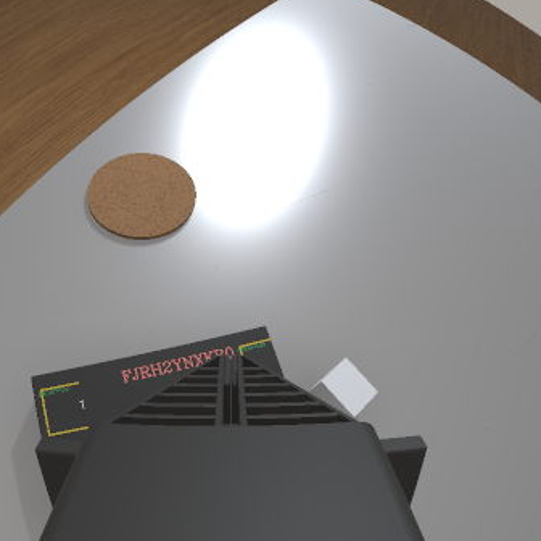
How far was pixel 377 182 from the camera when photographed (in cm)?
41.8

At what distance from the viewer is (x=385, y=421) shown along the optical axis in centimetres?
29.9

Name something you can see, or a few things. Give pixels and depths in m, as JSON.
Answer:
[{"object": "coaster", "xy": [140, 195], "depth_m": 0.338}, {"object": "block", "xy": [345, 388], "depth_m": 0.270}]

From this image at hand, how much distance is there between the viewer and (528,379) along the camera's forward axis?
1.146ft

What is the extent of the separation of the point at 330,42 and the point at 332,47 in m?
0.013

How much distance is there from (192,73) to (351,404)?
1.191ft

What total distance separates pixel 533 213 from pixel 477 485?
32.9cm

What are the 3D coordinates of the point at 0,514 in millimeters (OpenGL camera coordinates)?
(-156, -145, -204)

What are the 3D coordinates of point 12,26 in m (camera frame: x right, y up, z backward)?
(-1.131, 1.115, -1.577)

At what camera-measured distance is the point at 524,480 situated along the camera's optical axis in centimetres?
29.9

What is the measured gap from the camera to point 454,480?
287 mm

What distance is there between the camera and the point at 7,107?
1.324 metres

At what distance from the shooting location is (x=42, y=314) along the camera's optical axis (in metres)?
0.274

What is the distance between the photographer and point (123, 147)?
0.364 meters
